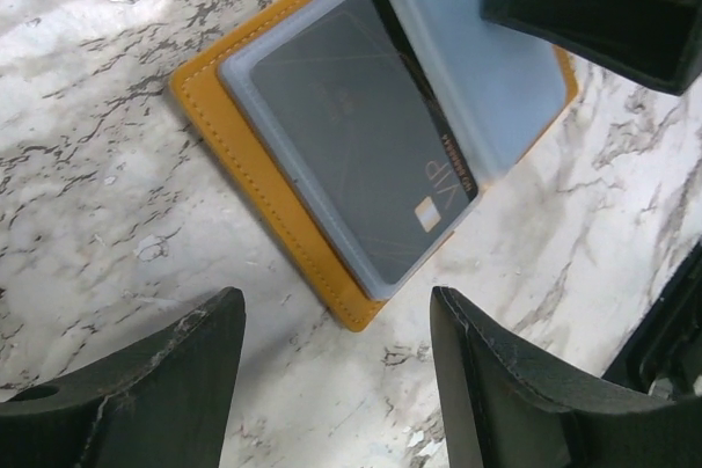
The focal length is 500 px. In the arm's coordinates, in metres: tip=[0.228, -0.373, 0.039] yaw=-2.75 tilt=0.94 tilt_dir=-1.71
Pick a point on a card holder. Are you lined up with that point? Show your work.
Card holder: pixel (323, 104)
Spot straight below the gripper: (303, 286)
Offset right in the picture ~ 0.002 m
Offset up in the picture ~ 0.058 m
Picture right, in the arm's axes = (cos(yaw), sin(yaw)) = (cos(-2.75), sin(-2.75)) = (-0.924, -0.382)
Picture up, in the arm's axes = (-sin(yaw), cos(yaw)) = (0.382, -0.924)
Move = offset right * picture right + offset up * picture up = 0.002 * (-0.924, -0.382) + 0.058 * (0.382, -0.924) = (0.020, -0.054) m
Target = tip + move = (0.228, -0.373) + (0.020, -0.054) = (0.248, -0.427) m
Distance to move = sqrt(0.020**2 + (-0.054)**2) = 0.058 m
Lined up (within 0.02 m)? 0.058 >= 0.02, so no
